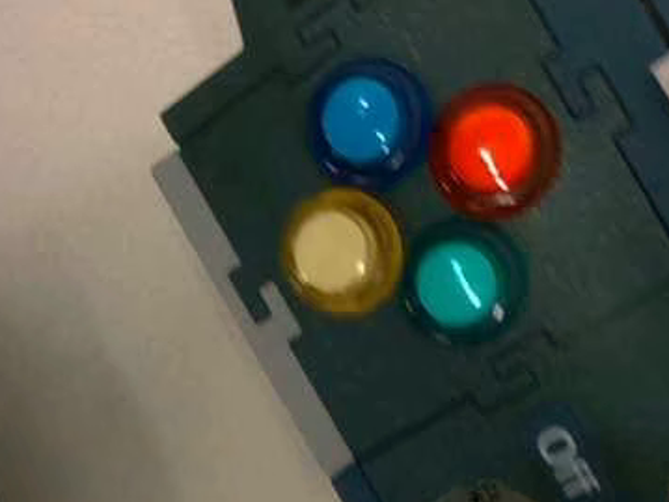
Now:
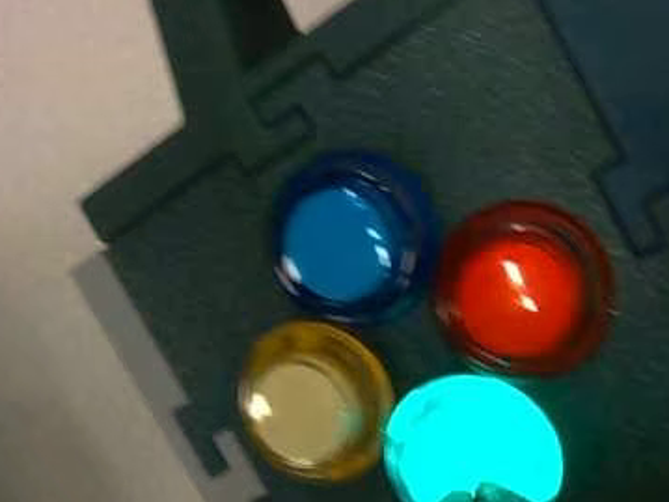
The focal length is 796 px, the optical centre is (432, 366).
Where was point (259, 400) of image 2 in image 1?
[300, 244]
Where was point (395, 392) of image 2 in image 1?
[404, 240]
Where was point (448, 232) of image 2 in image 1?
[439, 110]
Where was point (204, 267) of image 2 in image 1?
[256, 155]
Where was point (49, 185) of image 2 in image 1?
[102, 165]
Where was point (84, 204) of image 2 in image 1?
[164, 115]
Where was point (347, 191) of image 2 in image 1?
[367, 79]
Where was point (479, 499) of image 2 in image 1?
on the gripper
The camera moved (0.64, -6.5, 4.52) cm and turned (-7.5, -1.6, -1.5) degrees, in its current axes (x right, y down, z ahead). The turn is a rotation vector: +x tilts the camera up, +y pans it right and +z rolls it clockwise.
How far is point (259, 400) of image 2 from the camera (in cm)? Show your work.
Match in image 1: (300, 244)
Lens distortion: small
Corrected for the turn = (300, 244) rotated by (7.5, 1.6, 1.5) degrees = (324, 132)
Shift in y = 132 - 400 = -268 px
Pixels from centre = 132 - 366 = -234 px
Depth = (focal length * move down - pixels from centre * move ahead) / shift = (796 * (-6.5) - (-234) * 4.52) / (-268) = (-5174 - (-1057.68)) / (-268) = -4116.32 / (-268) = 15.4 cm
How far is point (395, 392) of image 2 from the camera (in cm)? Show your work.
Match in image 1: (404, 240)
Lens distortion: small
Corrected for the turn = (404, 240) rotated by (7.5, 1.6, 1.5) degrees = (431, 130)
Shift in y = 130 - 392 = -262 px
Pixels from centre = 130 - 366 = -236 px
Depth = (focal length * move down - pixels from centre * move ahead) / shift = (796 * (-6.5) - (-236) * 4.52) / (-262) = (-5174 - (-1066.72)) / (-262) = -4107.28 / (-262) = 15.7 cm
